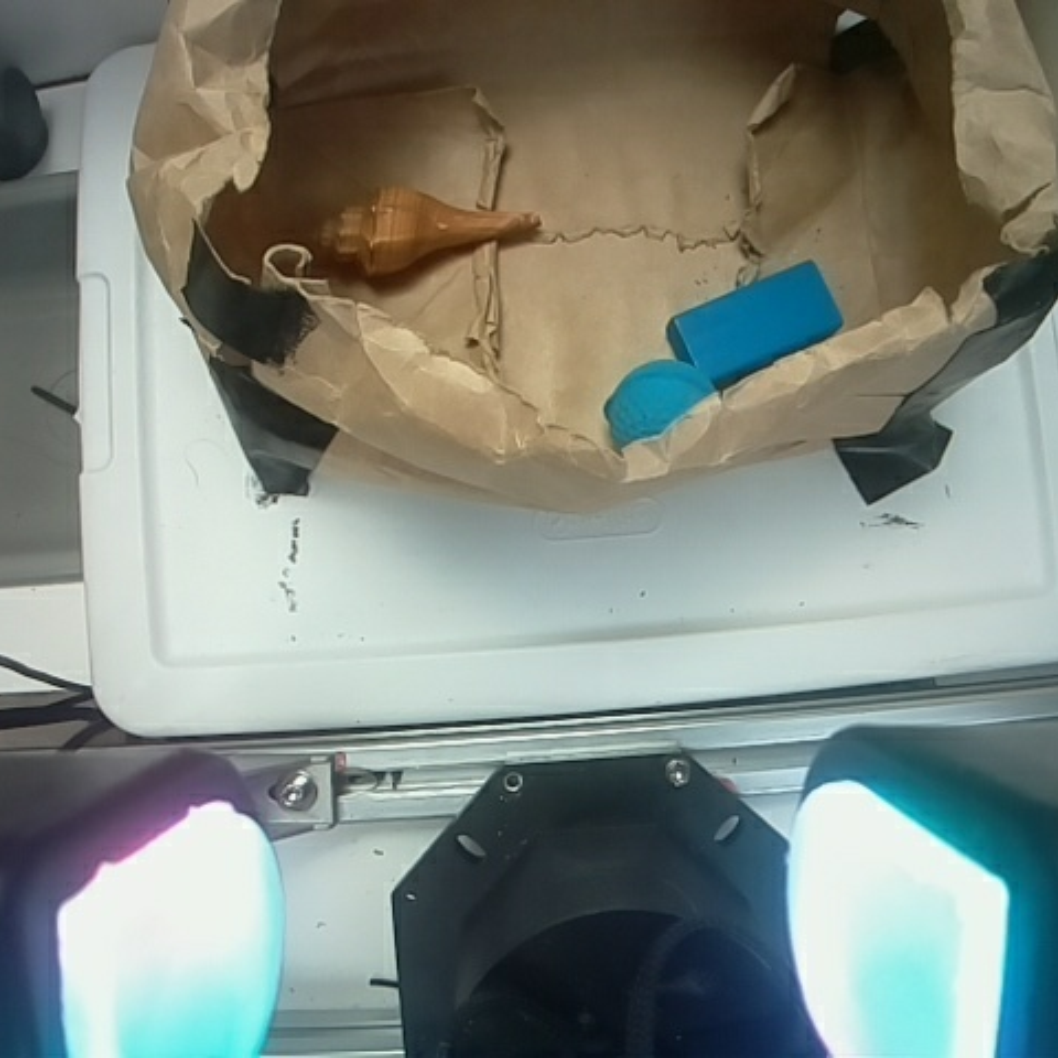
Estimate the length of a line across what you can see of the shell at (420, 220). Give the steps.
True size ≈ 2.5 cm
Edges: (411, 189), (432, 257)
Apparent size = √((432 - 411)² + (257 - 189)²) = 71 px
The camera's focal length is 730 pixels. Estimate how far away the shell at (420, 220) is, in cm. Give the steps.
Distance from the camera = focal length · true size / apparent size = 730 · 2.5 / 71 = 25.7 cm
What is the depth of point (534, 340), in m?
0.288
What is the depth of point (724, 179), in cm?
29.2
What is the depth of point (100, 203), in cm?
29.8
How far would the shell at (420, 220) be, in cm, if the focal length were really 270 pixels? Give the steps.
Distance from the camera = focal length · true size / apparent size = 270 · 2.5 / 71 = 9.5 cm
